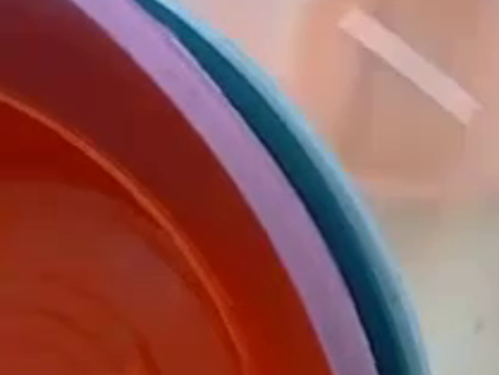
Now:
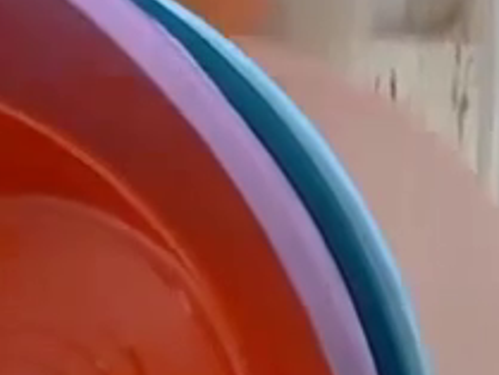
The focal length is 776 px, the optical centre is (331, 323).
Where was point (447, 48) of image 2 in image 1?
out of view
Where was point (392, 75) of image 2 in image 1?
out of view
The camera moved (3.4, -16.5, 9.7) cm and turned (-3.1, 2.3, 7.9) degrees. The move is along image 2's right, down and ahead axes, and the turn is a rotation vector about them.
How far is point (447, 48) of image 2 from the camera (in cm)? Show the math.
Same point in image 1: out of view, so can't triangulate
Depth ≈ 26.1 cm
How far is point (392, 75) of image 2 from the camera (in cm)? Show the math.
Same point in image 1: out of view, so can't triangulate
Depth ≈ 26.0 cm
